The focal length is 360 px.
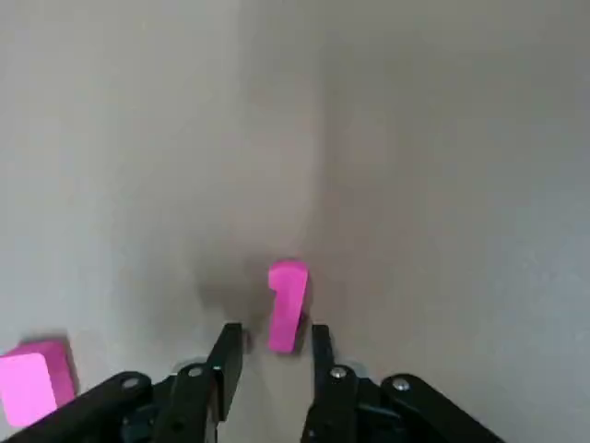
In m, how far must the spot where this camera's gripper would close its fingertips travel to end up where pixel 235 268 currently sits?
0.037

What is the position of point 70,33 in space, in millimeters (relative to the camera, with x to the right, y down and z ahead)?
(-92, -79, 144)

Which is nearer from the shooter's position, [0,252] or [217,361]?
[217,361]

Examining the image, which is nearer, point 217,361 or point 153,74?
point 217,361

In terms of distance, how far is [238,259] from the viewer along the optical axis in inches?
6.16

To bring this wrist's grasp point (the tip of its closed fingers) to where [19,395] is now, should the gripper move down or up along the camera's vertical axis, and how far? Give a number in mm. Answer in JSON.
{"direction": "down", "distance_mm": 23}

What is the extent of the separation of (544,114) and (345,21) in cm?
9.0

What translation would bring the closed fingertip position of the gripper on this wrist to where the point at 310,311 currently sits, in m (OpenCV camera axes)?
(0.014, -0.013, 0.003)

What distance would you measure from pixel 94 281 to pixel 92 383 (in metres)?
0.050

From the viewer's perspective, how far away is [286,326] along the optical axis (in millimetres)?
148

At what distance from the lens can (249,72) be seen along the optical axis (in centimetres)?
14.5

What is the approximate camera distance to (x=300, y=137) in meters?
0.148

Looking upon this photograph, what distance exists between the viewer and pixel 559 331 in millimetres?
158

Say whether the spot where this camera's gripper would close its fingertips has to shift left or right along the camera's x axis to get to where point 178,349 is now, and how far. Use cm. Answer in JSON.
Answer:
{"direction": "left", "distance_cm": 4.6}

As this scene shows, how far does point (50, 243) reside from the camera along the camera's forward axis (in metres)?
0.157

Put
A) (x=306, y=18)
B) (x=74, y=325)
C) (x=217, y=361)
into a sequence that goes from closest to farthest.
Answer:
(x=217, y=361)
(x=306, y=18)
(x=74, y=325)

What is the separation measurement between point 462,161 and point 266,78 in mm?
88

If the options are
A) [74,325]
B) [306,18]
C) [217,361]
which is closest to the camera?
[217,361]

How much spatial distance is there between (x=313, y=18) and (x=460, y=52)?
60 mm

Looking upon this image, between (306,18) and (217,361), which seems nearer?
(217,361)

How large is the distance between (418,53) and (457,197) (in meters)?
0.061

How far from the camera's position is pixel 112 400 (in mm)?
95

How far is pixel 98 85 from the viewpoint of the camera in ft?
0.483

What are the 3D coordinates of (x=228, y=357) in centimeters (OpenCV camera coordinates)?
(-2.4, 4.5, 12.3)

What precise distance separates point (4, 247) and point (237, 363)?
4.62 inches

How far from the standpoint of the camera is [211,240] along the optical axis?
155mm

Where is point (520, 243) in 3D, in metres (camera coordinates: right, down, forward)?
(0.097, 0.007, 0.153)
